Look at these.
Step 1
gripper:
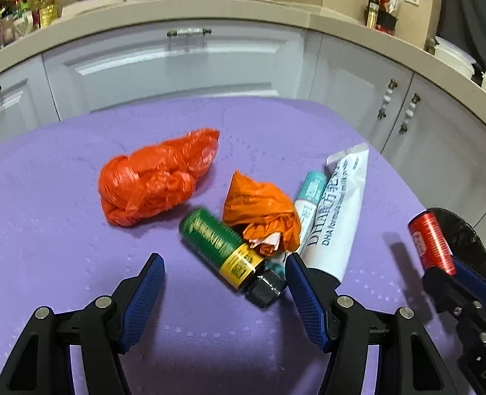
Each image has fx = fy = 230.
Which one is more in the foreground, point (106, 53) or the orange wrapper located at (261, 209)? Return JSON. {"answer": "orange wrapper located at (261, 209)"}
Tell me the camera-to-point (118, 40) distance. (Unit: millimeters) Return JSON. {"answer_mm": 393}
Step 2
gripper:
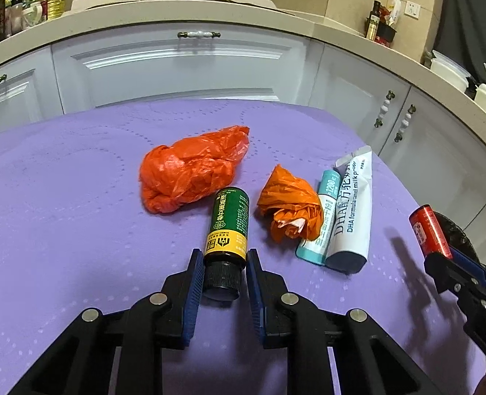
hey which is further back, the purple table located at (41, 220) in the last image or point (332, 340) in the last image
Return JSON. {"answer": "purple table located at (41, 220) in the last image"}
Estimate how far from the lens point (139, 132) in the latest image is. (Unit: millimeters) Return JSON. {"answer_mm": 231}
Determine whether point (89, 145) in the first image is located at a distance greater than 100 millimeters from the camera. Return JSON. {"answer": true}
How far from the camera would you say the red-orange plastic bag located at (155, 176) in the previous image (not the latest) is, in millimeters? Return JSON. {"answer_mm": 128}
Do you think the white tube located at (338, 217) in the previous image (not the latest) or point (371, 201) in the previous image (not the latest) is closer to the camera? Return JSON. {"answer": "white tube located at (338, 217) in the previous image (not the latest)"}
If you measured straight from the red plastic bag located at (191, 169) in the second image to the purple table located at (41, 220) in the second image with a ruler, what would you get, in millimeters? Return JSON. {"answer_mm": 135}
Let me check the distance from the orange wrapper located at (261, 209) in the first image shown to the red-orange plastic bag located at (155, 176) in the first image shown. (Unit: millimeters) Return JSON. {"answer_mm": 65}
